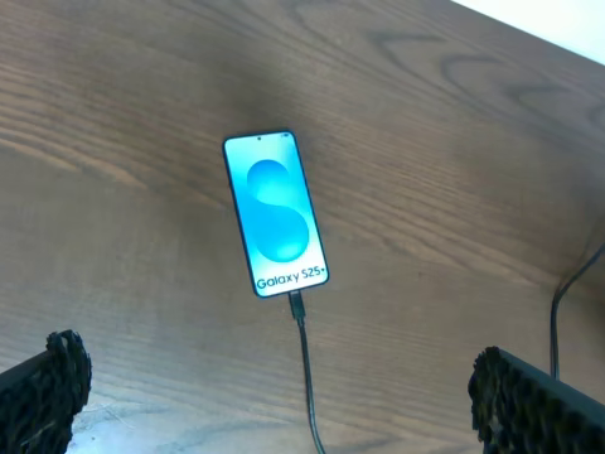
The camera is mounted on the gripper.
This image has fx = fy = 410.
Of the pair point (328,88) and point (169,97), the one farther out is point (328,88).
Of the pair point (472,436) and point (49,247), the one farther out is point (472,436).
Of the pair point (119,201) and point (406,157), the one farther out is point (406,157).
